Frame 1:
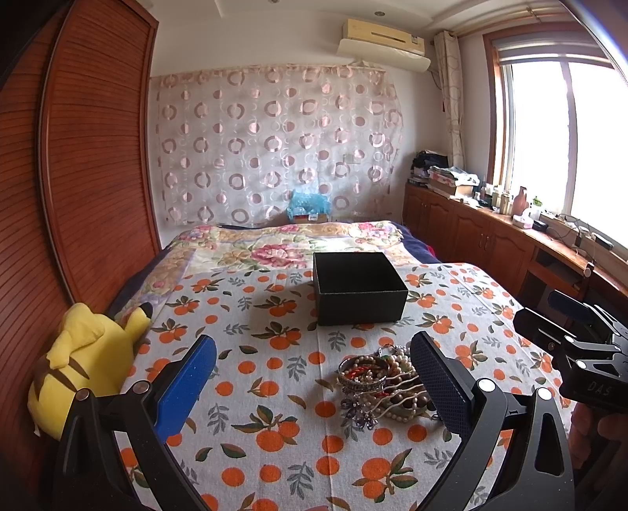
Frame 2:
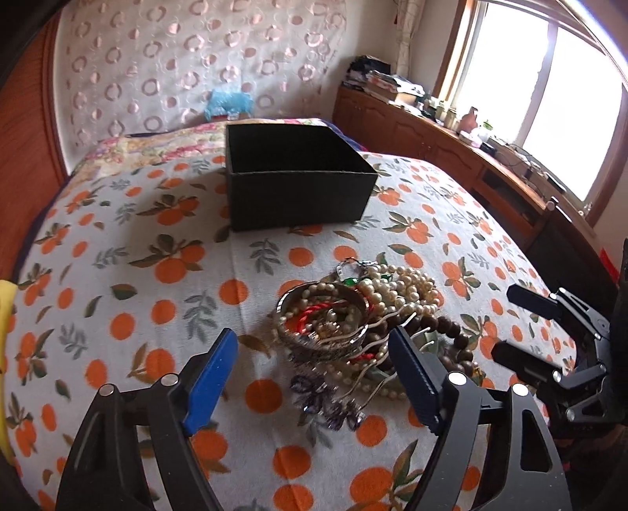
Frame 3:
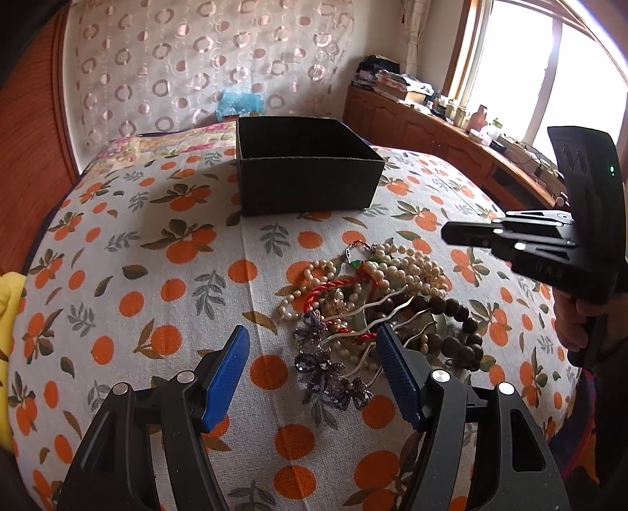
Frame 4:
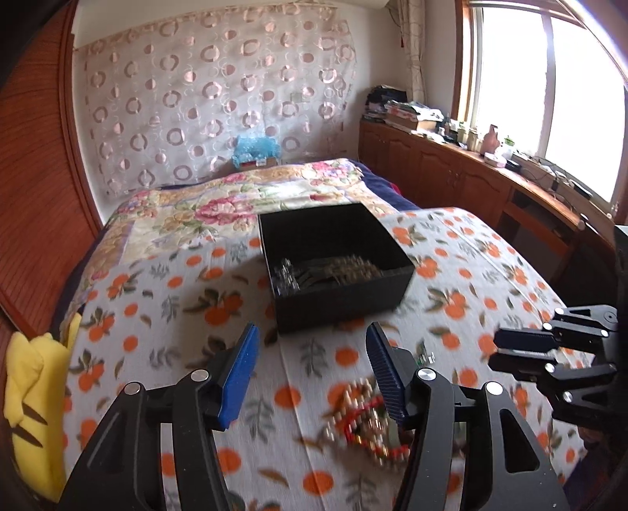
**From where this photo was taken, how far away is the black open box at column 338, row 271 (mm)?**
250 millimetres from the camera.

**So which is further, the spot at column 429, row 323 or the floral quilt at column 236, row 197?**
That's the floral quilt at column 236, row 197.

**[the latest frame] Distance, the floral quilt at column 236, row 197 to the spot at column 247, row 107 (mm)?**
About 1065 millimetres.

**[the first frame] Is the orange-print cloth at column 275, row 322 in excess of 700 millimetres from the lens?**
no

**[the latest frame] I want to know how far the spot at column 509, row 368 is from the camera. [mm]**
Roughly 114 millimetres.

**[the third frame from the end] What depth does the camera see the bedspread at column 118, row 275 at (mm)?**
The camera is 146 millimetres from the bedspread at column 118, row 275.

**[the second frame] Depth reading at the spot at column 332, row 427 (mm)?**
Approximately 111 millimetres.

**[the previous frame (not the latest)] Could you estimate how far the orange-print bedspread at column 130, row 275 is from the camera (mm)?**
Close to 146 millimetres.

